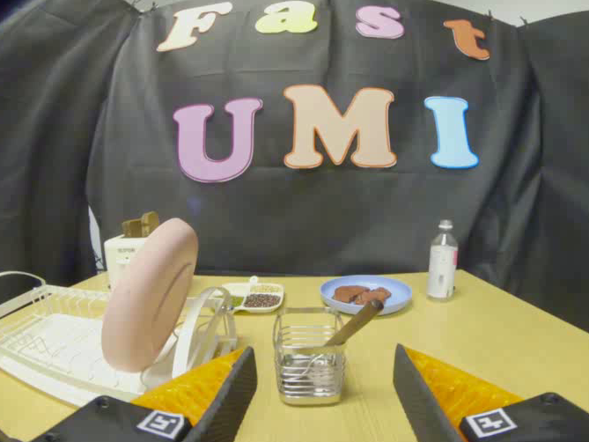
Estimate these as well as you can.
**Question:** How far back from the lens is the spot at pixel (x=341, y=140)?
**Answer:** 88 centimetres

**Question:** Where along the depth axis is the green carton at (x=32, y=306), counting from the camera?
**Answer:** green carton not visible

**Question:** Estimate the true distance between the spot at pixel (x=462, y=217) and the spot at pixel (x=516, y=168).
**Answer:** 37 centimetres

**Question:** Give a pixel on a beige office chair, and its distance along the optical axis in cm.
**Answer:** no beige office chair visible

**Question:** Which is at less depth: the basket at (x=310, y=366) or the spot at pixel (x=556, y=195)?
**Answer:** the basket at (x=310, y=366)

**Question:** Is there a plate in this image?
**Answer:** yep

